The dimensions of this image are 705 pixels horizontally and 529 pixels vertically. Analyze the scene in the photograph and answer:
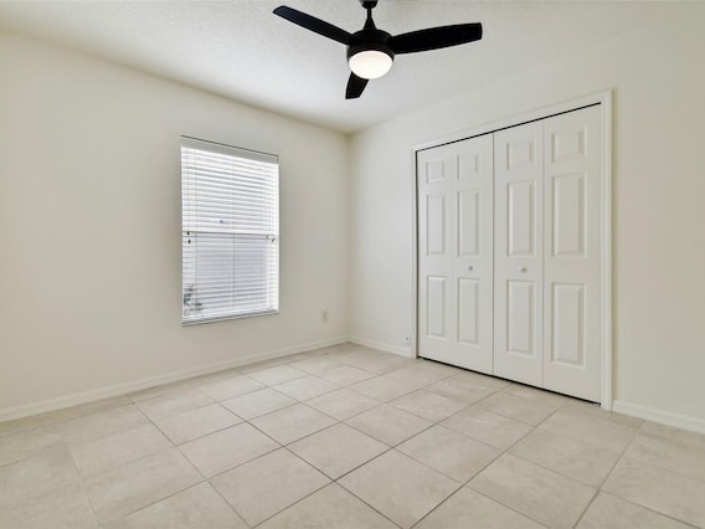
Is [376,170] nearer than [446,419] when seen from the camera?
No

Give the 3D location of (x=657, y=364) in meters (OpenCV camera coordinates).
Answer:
(2.04, 0.67, 2.46)

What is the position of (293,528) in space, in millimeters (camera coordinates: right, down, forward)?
(-244, 1099, 1569)

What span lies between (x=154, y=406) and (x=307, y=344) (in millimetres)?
1812

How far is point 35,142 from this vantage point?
268 centimetres

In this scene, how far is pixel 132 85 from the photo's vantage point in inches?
121

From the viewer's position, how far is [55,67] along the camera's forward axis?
9.05 feet

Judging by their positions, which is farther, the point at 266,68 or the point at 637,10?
the point at 266,68

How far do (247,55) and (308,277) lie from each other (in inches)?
91.4

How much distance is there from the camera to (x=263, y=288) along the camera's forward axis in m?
3.99

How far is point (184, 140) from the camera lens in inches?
133

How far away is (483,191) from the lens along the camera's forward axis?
339 cm

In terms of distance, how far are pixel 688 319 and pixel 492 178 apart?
1736mm

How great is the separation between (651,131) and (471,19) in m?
1.41

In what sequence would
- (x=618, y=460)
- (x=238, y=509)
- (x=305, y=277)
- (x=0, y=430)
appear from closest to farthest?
(x=238, y=509), (x=618, y=460), (x=0, y=430), (x=305, y=277)

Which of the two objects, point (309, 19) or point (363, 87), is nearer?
point (309, 19)

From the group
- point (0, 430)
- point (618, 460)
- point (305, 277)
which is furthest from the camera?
point (305, 277)

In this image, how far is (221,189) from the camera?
365 cm

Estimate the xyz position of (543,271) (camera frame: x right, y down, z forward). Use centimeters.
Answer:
(155, 6, 302)

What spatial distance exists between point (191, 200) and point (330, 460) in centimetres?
253

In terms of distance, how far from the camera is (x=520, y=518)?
5.24ft

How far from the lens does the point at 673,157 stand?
2375mm

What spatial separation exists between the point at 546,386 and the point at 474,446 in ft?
3.88
